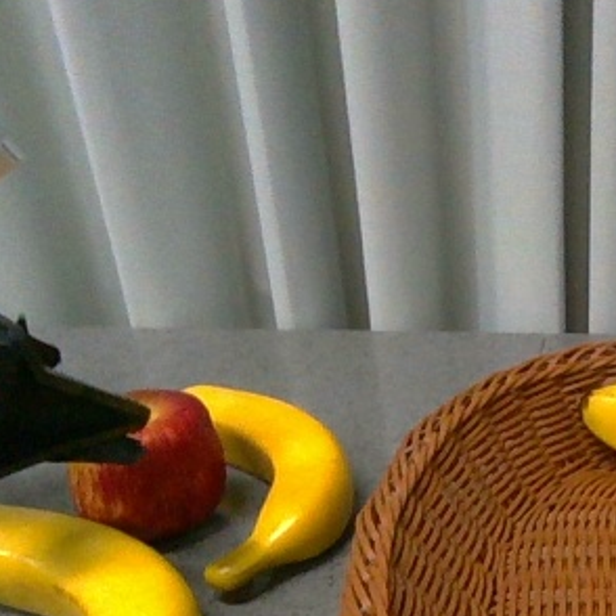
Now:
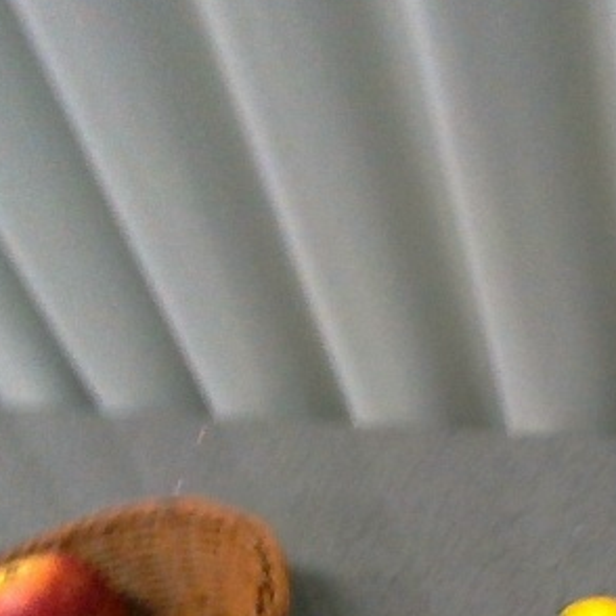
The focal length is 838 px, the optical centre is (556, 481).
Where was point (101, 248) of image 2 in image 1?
out of view
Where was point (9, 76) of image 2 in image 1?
out of view
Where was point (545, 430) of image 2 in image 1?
[154, 308]
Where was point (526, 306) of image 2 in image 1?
[134, 184]
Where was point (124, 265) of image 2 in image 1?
out of view
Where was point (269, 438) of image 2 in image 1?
out of view
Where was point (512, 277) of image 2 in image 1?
[119, 154]
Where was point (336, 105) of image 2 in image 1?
out of view
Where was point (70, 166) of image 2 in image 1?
out of view
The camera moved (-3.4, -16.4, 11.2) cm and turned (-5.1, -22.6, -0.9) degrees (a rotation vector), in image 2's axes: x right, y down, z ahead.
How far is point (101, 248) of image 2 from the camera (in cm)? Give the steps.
Match in image 1: out of view, so can't triangulate
Depth by eye ~ 65.3 cm
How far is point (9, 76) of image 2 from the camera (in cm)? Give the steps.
Match in image 1: out of view, so can't triangulate
Depth by eye ~ 57.7 cm
